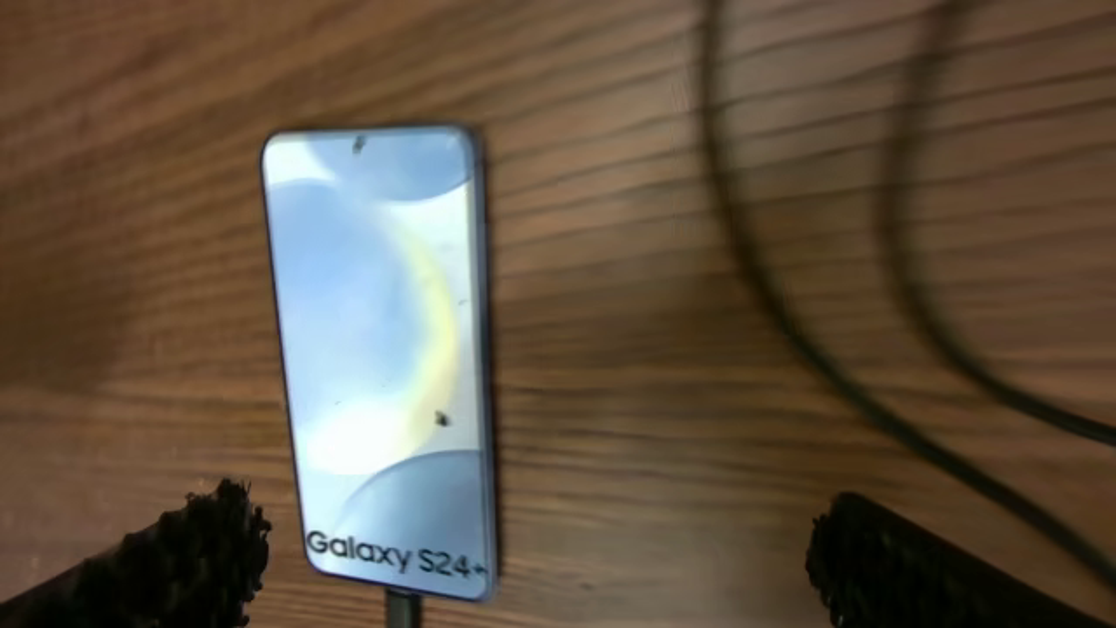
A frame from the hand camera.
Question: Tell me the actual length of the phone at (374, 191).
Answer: About 15.7 cm, I think.

